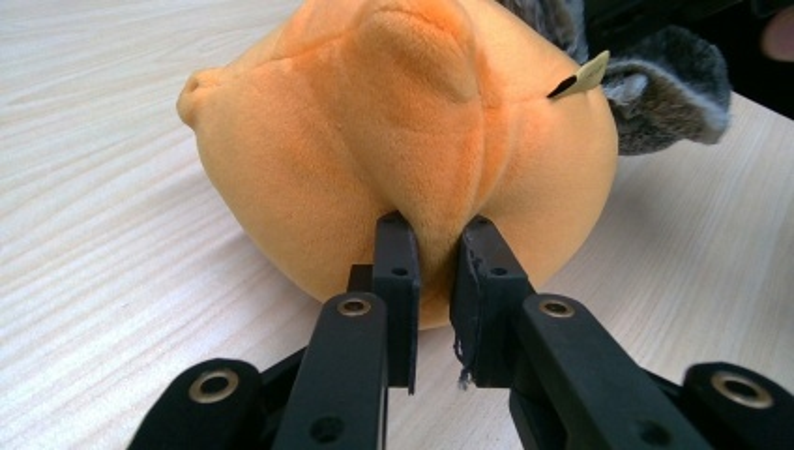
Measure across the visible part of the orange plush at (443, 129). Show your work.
Actual size ~ 9.5 cm
Edge pixels: (260, 249), (562, 53)
Size in pixels = sqrt((562 - 260)**2 + (249 - 53)**2) = 360 px
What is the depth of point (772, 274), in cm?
21.1
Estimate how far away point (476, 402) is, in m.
0.15
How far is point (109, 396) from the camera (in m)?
0.13
